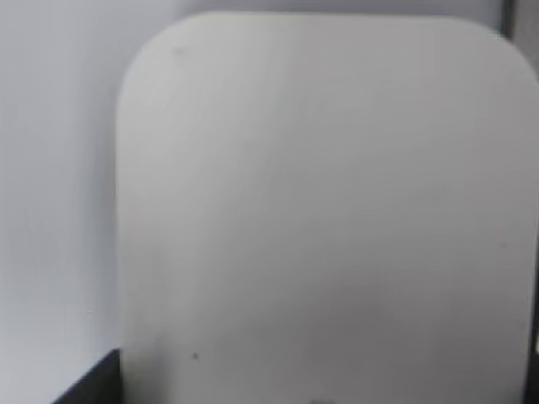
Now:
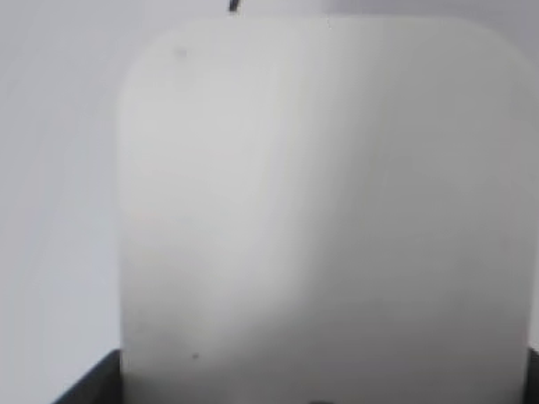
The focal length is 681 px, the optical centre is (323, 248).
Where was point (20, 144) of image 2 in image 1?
out of view
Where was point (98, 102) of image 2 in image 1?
out of view
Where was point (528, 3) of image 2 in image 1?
out of view
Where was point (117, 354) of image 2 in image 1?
on the gripper
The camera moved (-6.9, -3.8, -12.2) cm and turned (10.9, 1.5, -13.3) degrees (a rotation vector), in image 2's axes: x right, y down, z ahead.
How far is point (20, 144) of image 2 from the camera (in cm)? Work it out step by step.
Match in image 1: out of view, so can't triangulate
Estimated depth ≈ 26.3 cm
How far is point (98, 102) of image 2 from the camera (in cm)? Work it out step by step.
Match in image 1: out of view, so can't triangulate
Estimated depth ≈ 25.9 cm
